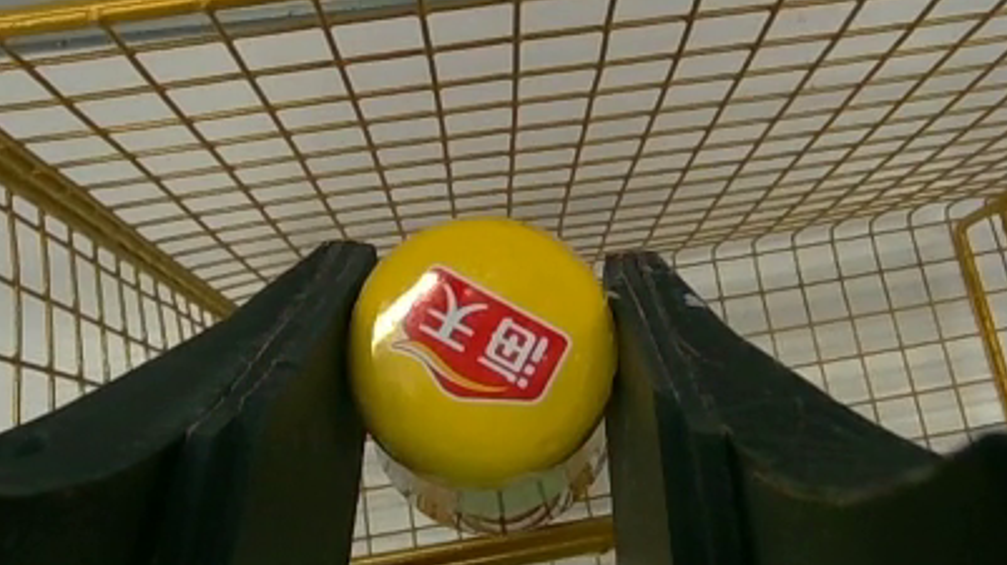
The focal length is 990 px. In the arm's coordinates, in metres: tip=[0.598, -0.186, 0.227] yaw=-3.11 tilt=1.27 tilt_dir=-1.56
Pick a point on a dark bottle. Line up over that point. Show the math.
Dark bottle: pixel (480, 337)
Going straight down, the gripper lands at: (486, 267)
Offset right in the picture ≈ -0.001 m
Offset up in the picture ≈ -0.017 m
Picture right, in the arm's axes = (cos(yaw), sin(yaw)) = (cos(-3.11), sin(-3.11)) = (-1.000, -0.032)
Picture up, in the arm's axes = (-sin(yaw), cos(yaw)) = (0.032, -1.000)
Move = offset right * picture right + offset up * picture up = -0.001 * (-1.000, -0.032) + (-0.017) * (0.032, -1.000) = (0.000, 0.017) m
New position = tip + move = (0.598, -0.186) + (0.000, 0.017) = (0.598, -0.169) m
Distance to move = sqrt(0.000^2 + 0.017^2) = 0.017 m
Lined up before moving (within 0.02 m)? 0.017 < 0.02, so yes
